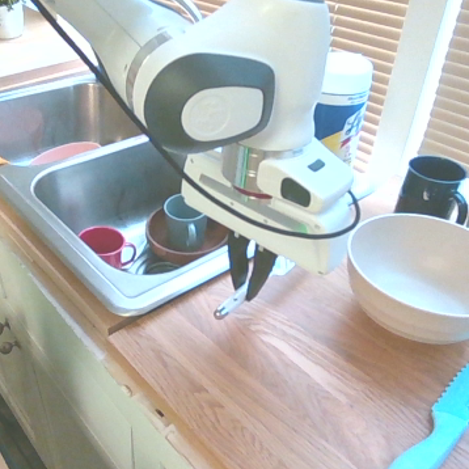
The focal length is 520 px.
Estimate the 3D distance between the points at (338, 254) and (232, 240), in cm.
13.1
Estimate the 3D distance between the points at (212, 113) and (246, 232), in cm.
18.9
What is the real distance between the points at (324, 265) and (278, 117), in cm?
15.1
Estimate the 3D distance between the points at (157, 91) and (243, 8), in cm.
9.4
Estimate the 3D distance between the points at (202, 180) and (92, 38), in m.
0.193
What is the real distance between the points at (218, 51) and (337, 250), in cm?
22.4
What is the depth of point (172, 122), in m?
0.405
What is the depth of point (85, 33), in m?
0.466
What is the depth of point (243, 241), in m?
0.585
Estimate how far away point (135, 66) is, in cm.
42.5
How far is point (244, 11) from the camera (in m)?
0.404
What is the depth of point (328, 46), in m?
0.433
